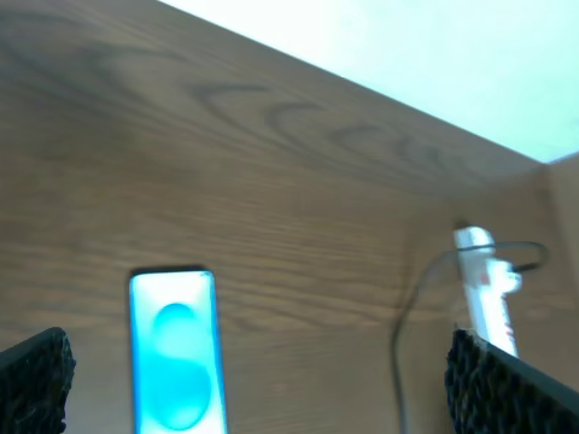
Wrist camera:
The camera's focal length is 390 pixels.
horizontal and vertical fingertip correction for the phone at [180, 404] (cm)	left by 7.0 and down by 20.3
distance from camera to the phone (cm)	31.6
